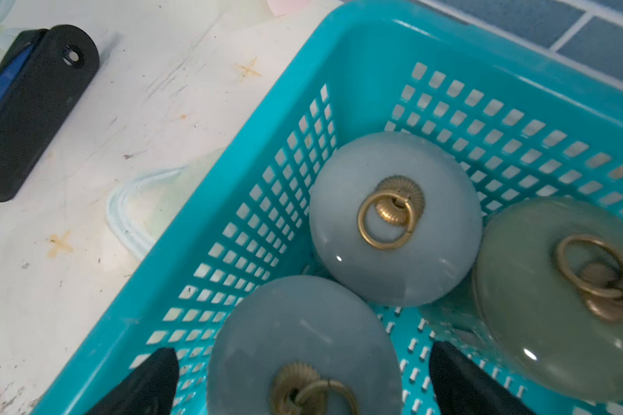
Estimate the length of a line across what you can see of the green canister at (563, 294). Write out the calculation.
Actual size ~ 7.8 cm
Edges: (526, 376), (602, 209)
Size in the image = sqrt((602 - 526)**2 + (376 - 209)**2) = 183 px
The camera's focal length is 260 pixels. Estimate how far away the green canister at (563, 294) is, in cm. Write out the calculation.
Depth = focal length * actual size / size in the image = 260 * 7.8 / 183 = 11.1 cm
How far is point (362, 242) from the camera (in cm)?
11.5
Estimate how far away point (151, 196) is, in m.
0.231
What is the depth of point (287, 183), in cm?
15.0
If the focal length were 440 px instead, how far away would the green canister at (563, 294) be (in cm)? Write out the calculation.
Depth = focal length * actual size / size in the image = 440 * 7.8 / 183 = 18.8 cm
